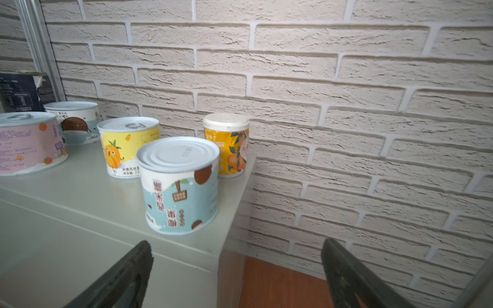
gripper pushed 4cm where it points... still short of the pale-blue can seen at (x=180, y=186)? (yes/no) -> yes
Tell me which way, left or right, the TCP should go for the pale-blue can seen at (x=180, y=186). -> left
